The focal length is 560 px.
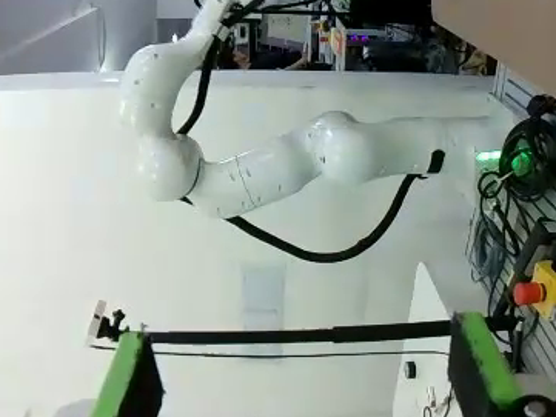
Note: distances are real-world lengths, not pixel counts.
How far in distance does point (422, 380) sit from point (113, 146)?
4.261ft

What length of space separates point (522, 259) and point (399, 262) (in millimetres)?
1230

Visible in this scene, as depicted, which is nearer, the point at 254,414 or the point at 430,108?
the point at 430,108

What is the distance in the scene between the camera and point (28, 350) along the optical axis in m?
2.362

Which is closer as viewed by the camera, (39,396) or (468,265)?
(468,265)

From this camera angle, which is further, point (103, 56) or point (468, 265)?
point (103, 56)

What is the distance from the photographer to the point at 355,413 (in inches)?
101.71

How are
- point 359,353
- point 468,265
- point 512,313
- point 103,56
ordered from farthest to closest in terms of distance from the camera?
point 103,56 → point 359,353 → point 468,265 → point 512,313

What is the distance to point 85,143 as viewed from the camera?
1.909m

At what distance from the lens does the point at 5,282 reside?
2.183 meters

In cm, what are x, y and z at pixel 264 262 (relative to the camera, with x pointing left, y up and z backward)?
(5.5, -20.9, -213.7)

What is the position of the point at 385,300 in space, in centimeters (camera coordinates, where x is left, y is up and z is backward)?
(-43.3, -37.9, -220.3)

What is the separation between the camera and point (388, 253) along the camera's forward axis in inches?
82.38

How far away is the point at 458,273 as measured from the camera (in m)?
1.262

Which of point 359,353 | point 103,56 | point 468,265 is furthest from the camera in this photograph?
point 103,56

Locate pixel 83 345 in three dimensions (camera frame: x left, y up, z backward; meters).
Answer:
(0.871, -0.620, -2.337)

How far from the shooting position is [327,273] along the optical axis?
2.133 metres

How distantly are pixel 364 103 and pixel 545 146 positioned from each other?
3.527 ft

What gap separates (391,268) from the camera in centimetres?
212.3

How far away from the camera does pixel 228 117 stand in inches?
75.05

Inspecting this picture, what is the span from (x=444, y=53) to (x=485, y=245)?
8.632 feet

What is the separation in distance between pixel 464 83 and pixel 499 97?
3.388 feet

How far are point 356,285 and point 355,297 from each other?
6.0 cm
